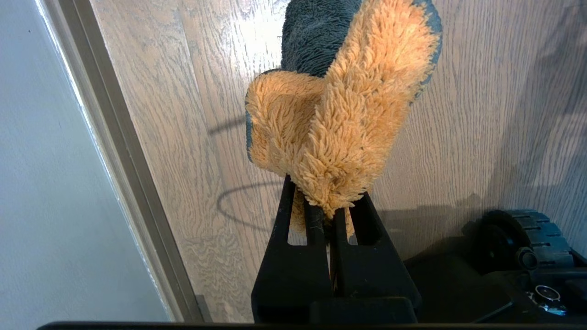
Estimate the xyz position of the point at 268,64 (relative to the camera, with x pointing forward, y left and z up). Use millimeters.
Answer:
(459, 39, 159)

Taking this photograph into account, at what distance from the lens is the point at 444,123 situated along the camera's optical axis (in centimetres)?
49.3

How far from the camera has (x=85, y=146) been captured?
41.7cm

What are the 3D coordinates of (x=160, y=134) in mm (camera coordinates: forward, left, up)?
(506, 224, 58)

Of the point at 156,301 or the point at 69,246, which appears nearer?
the point at 69,246

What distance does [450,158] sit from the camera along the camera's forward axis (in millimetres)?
519

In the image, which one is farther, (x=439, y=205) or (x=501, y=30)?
(x=439, y=205)

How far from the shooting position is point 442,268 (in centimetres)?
52.7

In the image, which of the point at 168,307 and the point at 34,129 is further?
the point at 168,307

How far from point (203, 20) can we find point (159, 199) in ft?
1.059

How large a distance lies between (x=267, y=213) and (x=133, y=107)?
29.1 cm

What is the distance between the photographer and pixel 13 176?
325 millimetres

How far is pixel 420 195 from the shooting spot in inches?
21.69

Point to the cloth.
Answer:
(339, 114)

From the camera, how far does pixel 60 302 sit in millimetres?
375

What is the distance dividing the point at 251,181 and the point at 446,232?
1.281ft

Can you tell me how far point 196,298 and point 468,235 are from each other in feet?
1.932

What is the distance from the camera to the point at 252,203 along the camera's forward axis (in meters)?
0.563
